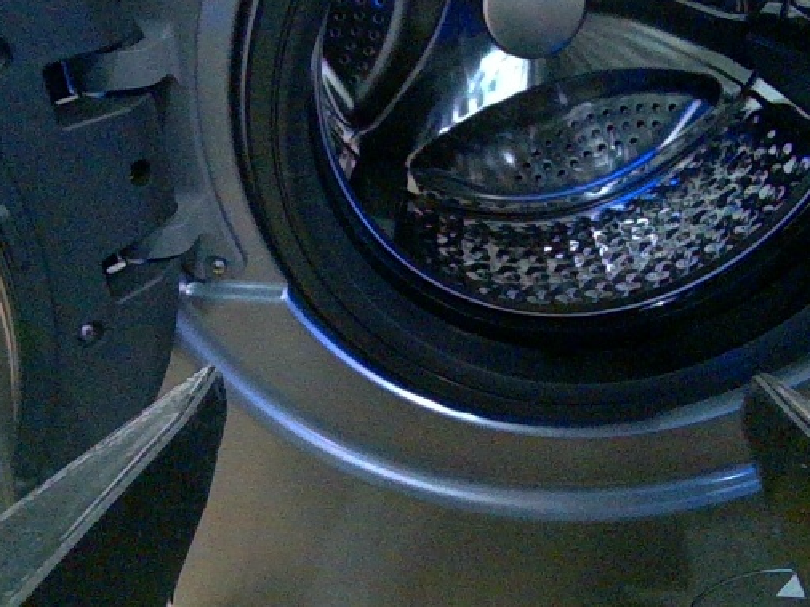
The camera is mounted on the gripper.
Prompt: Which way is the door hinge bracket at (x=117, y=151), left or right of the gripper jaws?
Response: Left

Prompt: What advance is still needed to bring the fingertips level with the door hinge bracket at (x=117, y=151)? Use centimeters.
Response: 16.3cm

